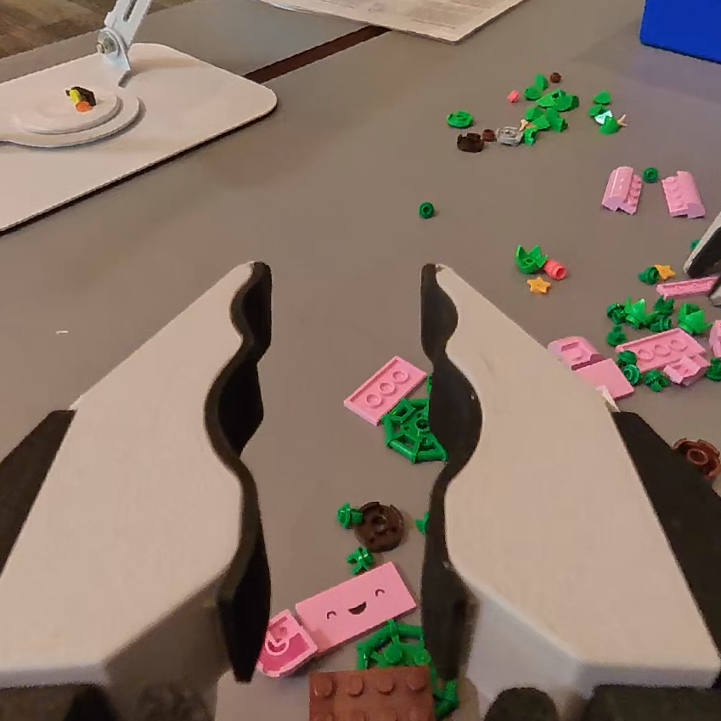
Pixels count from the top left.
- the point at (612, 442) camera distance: 3.5 in
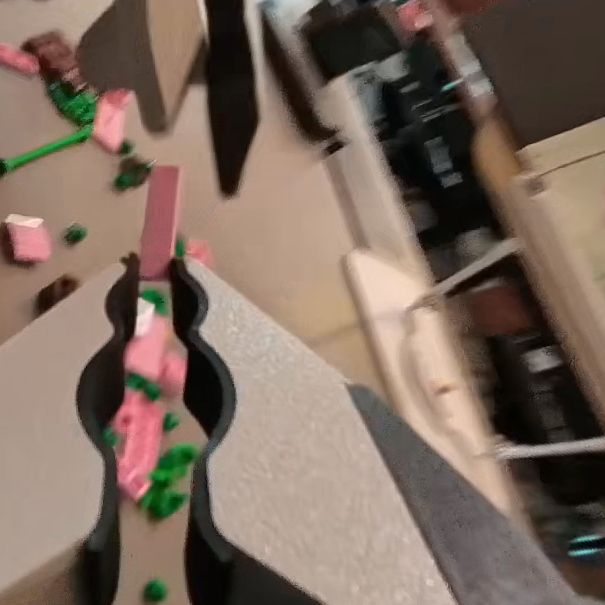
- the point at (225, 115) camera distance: 6.9 in
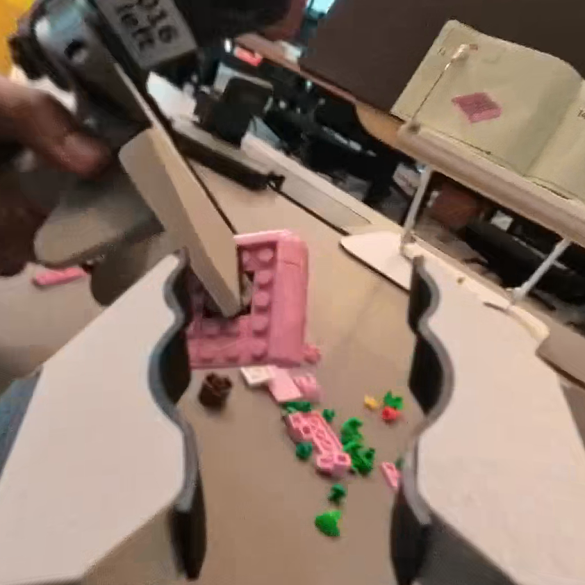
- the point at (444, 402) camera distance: 3.4 in
